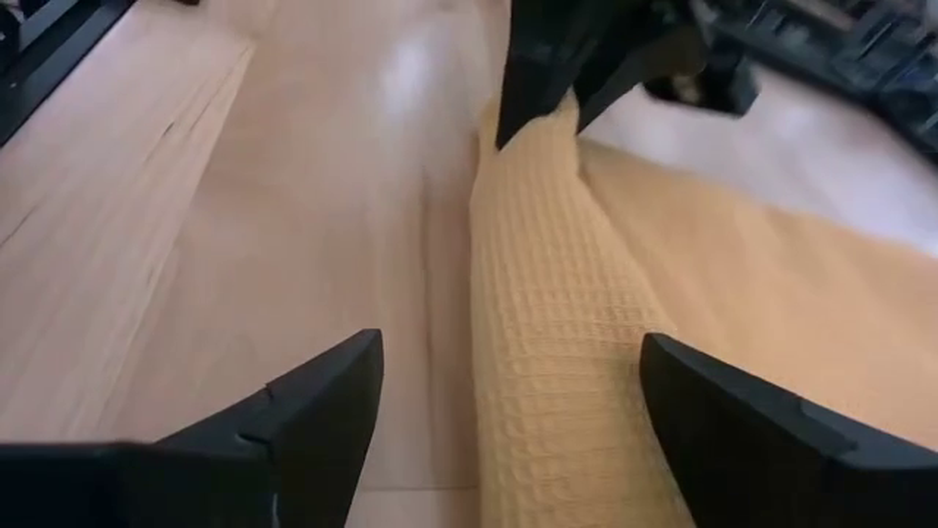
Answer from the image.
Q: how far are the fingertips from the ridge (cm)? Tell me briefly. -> My estimate: 2.2 cm.
